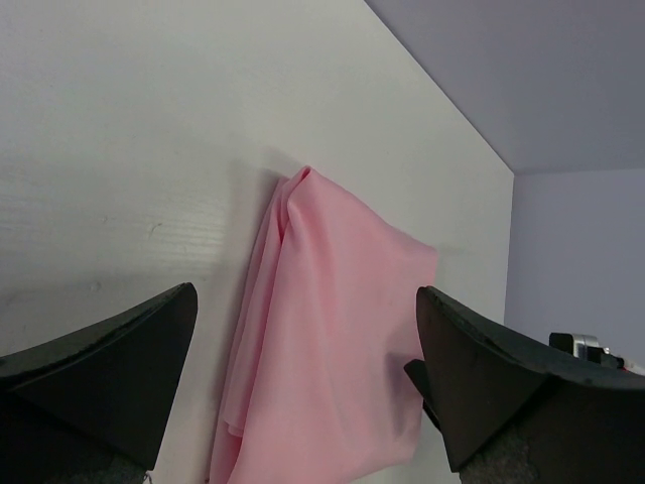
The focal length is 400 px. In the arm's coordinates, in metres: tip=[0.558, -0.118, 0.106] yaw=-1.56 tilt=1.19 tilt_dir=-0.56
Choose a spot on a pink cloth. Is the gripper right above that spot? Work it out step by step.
Pink cloth: at (320, 407)
Going straight down, the gripper lands at: (176, 280)
Offset right in the image ≈ 0.080 m
Offset up in the image ≈ -0.082 m
Image right, in the arm's axes = (cos(yaw), sin(yaw)) = (cos(-1.56), sin(-1.56)) = (0.011, -1.000)
Image up, in the arm's axes = (-sin(yaw), cos(yaw)) = (1.000, 0.011)
Move = offset right × image right + offset up × image up = 0.080 × (0.011, -1.000) + (-0.082) × (1.000, 0.011) = (-0.081, -0.081) m
Goal = tip + move = (0.558, -0.118) + (-0.081, -0.081) = (0.477, -0.199) m
Distance to move = √((-0.081)² + (-0.081)²) = 0.115 m
Lined up (within 0.02 m)? 0.115 ≥ 0.02, so no
